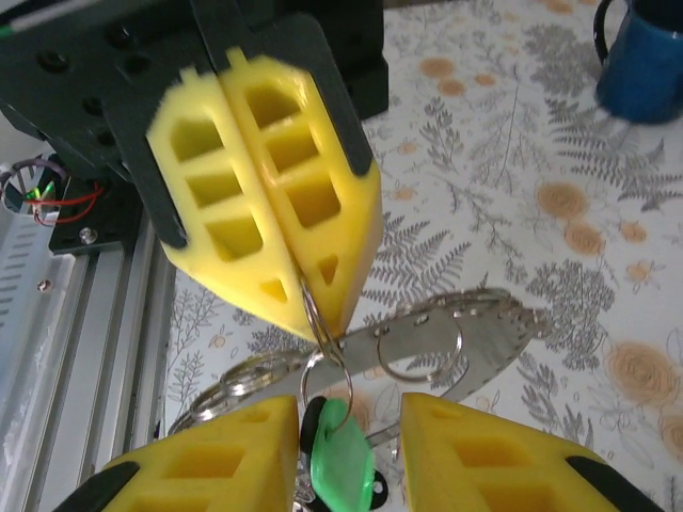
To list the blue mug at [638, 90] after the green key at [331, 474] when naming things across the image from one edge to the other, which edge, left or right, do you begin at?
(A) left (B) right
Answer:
(A)
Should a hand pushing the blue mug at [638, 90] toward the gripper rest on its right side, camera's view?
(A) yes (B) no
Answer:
(A)
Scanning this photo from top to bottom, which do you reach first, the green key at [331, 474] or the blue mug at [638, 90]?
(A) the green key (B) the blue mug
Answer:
(B)
